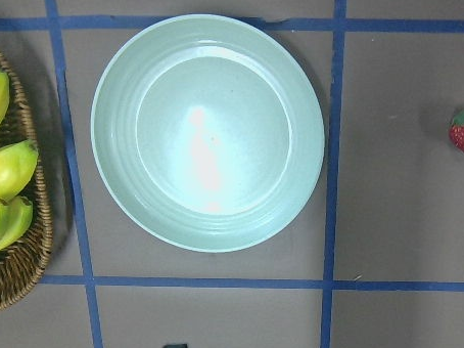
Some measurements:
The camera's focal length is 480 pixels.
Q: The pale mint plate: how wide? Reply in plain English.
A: The pale mint plate is roughly 196mm across.
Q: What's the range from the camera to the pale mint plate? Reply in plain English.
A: The z-distance from the camera to the pale mint plate is 419mm.
